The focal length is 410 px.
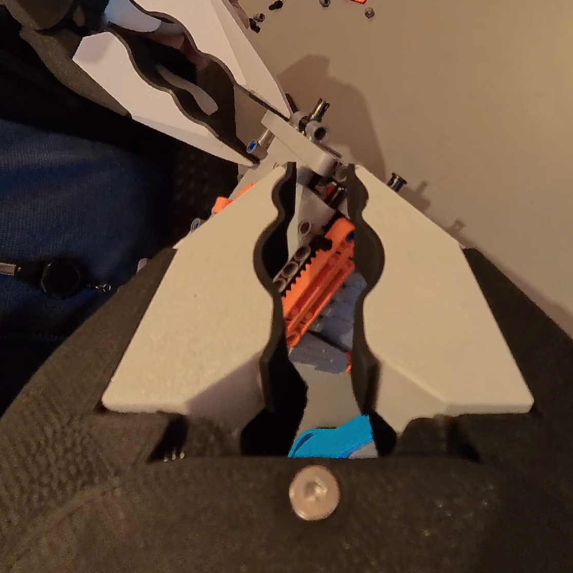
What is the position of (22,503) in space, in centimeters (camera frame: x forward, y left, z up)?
(6.1, 3.2, -2.5)

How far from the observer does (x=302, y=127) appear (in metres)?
0.165

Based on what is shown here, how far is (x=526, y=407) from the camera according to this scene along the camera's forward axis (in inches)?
2.56

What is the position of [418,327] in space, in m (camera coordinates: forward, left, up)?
(0.076, -0.025, -0.006)

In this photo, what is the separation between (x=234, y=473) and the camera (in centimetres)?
5.7

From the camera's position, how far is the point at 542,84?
195 mm

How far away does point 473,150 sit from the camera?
21.9 centimetres

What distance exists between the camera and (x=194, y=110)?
0.194m

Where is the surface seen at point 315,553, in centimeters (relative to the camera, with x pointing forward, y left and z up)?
(5.1, -0.4, -2.8)

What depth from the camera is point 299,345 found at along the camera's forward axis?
18.4cm

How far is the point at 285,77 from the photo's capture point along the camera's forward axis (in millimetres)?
385

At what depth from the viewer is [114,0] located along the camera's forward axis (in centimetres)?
18.9
